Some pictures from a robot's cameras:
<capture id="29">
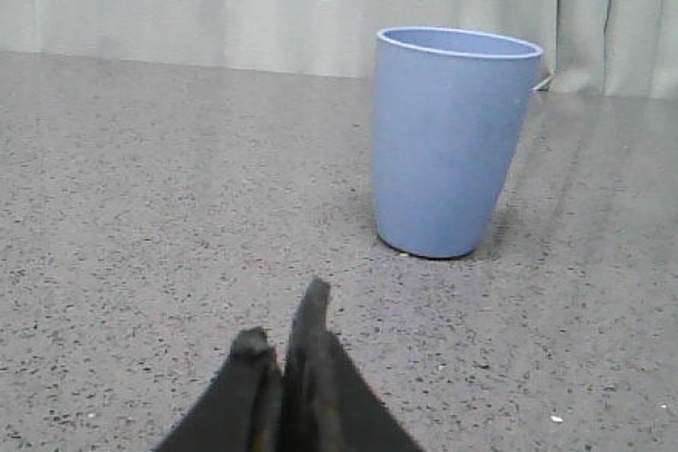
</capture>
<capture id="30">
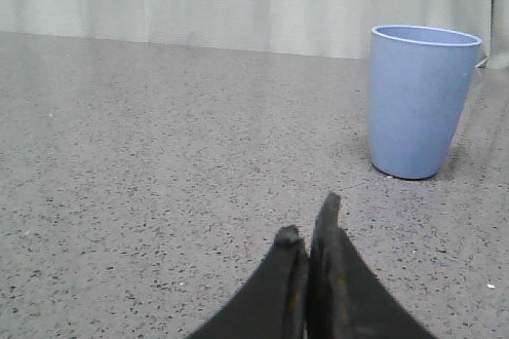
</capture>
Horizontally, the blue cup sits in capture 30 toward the right.
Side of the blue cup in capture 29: right.
